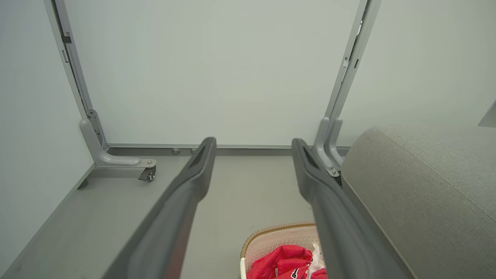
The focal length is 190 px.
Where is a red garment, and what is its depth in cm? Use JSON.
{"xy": [290, 258], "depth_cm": 46.1}
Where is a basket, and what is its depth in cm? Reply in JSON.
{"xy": [295, 233], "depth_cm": 48.5}
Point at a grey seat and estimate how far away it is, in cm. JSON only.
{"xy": [419, 169], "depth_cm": 45.7}
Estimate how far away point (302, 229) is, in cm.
48.3
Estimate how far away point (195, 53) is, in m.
0.660
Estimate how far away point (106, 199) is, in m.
0.652
